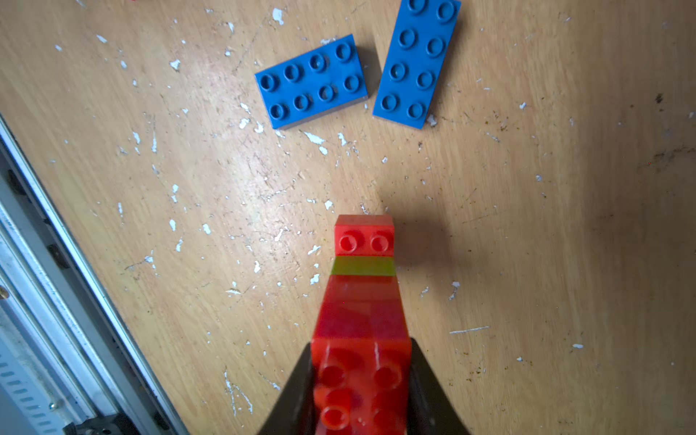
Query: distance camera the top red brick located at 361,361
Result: I'd say 7.2 centimeters.
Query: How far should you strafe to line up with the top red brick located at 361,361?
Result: Around 0.2 centimeters right.
